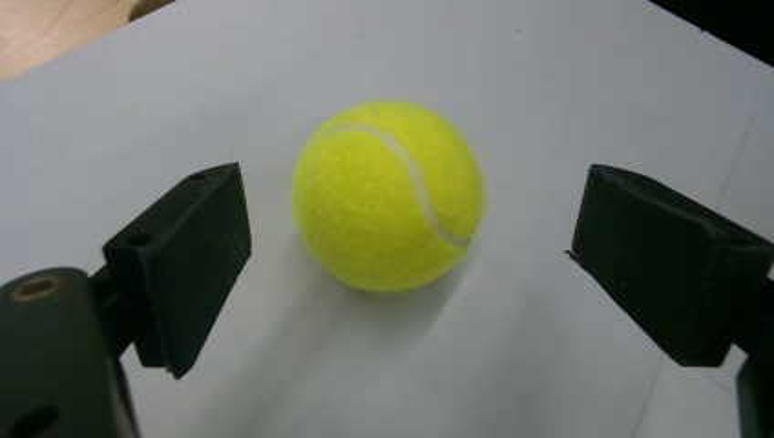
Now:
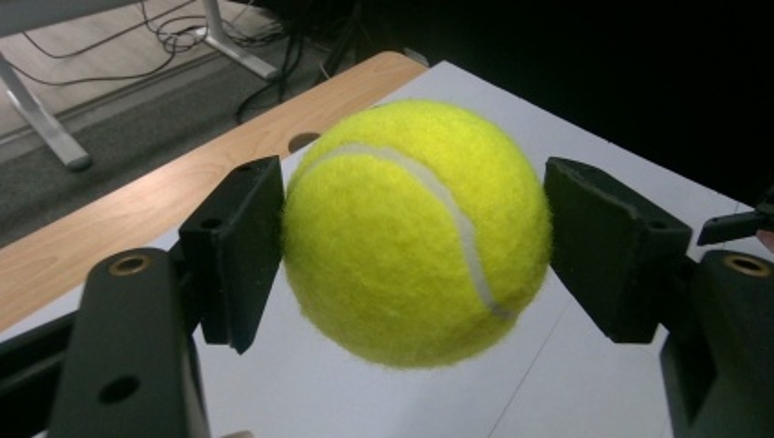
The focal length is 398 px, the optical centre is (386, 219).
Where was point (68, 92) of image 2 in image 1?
out of view
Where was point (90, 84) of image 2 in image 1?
out of view
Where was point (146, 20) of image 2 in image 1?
out of view
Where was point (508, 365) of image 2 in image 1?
out of view
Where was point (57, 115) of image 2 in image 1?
out of view
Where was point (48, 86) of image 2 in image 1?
out of view
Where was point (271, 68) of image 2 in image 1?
out of view
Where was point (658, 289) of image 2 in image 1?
on the gripper
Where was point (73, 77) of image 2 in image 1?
out of view
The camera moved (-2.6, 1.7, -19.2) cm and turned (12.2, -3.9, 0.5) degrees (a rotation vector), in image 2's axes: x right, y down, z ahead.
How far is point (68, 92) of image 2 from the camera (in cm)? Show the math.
In image 1: out of view, so can't triangulate
Estimated depth ≈ 154.5 cm
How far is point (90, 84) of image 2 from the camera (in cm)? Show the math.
In image 1: out of view, so can't triangulate
Estimated depth ≈ 158.6 cm
